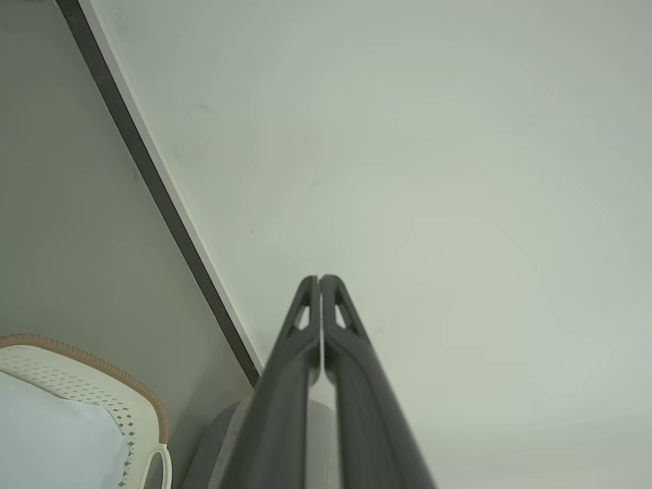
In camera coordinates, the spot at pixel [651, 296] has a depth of 76.2 centimeters.
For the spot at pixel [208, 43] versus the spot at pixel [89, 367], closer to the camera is the spot at pixel [89, 367].
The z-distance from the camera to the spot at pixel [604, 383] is 89.6 centimeters.
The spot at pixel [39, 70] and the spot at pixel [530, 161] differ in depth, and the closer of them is the spot at pixel [39, 70].
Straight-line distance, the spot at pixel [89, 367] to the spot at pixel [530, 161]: 79.6 centimeters.
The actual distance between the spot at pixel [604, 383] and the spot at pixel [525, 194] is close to 64.5 centimeters.
